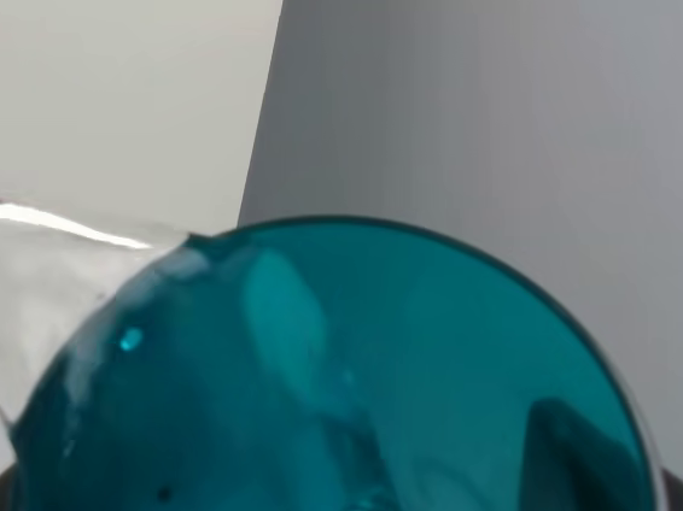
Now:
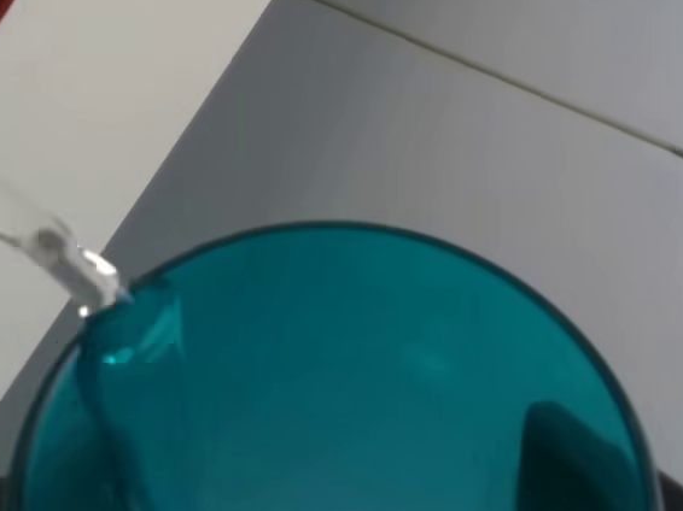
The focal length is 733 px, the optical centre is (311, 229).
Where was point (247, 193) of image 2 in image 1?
[347, 188]
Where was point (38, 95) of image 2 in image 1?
[106, 175]
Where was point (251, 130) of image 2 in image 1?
[327, 128]
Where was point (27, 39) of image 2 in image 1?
[73, 129]
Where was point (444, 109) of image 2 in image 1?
[505, 24]
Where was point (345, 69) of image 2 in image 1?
[392, 31]
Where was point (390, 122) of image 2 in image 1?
[456, 62]
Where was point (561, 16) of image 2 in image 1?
out of view
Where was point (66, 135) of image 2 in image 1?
[148, 201]
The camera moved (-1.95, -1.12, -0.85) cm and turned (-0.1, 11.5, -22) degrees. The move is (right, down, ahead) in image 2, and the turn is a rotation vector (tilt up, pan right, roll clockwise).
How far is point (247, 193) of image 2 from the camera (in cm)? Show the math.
In image 1: (347, 188)
Lens distortion: small
With the camera's turn undone = (347, 188) rotated by (0.1, -11.5, 22) degrees = (216, 175)
Disparity in x = 216 - 247 = -31 px
Pixels from centre = 216 - 311 = -95 px
Depth = (focal length * move right - pixels from centre * move ahead) / disparity = (733 * (-1.95) - (-95) * (-0.85)) / (-31) = (-1429.35 - 80.75) / (-31) = -1510.1 / (-31) = 48.7 cm
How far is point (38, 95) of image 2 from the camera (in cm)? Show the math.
In image 1: (106, 175)
Lens distortion: small
With the camera's turn undone = (106, 175) rotated by (0.1, -11.5, 22) degrees = (-21, 62)
Disparity in x = -21 - 38 = -59 px
Pixels from centre = -21 - 311 = -332 px
Depth = (focal length * move right - pixels from centre * move ahead) / disparity = (733 * (-1.95) - (-332) * (-0.85)) / (-59) = (-1429.35 - 282.2) / (-59) = -1711.55 / (-59) = 29.0 cm
